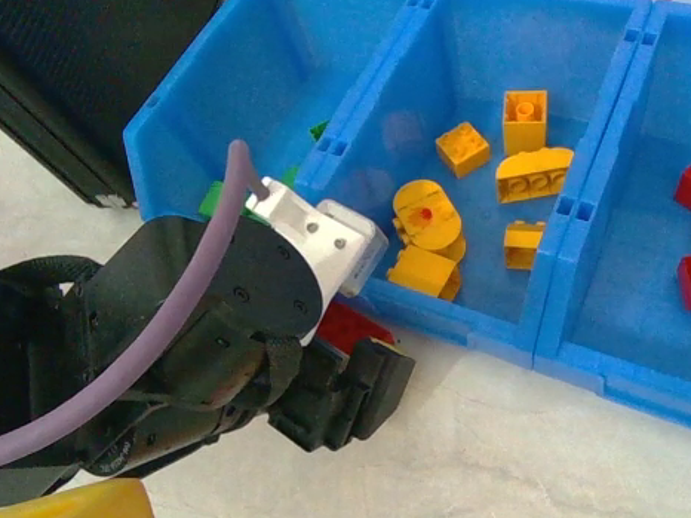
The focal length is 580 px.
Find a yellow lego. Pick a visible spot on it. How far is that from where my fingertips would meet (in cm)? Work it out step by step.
Where the fingertips would meet: at (438, 508), depth ≈ 9.3 cm
Yellow lego: at (527, 175), depth ≈ 43.3 cm
Forward = object depth - fingertip depth = 43.3 - 9.3 = 34.0 cm
Right of the fingertips ≈ 7.1 cm
Down from the fingertips ≈ -11.9 cm
Total distance = √(forward² + right² + down²) = √(34.0² + 7.1² + (-11.9)²) = 36.7 cm
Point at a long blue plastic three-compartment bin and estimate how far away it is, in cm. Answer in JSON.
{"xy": [392, 52], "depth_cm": 38.7}
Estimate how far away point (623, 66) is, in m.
0.349
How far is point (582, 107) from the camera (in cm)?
45.6
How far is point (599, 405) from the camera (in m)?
0.374
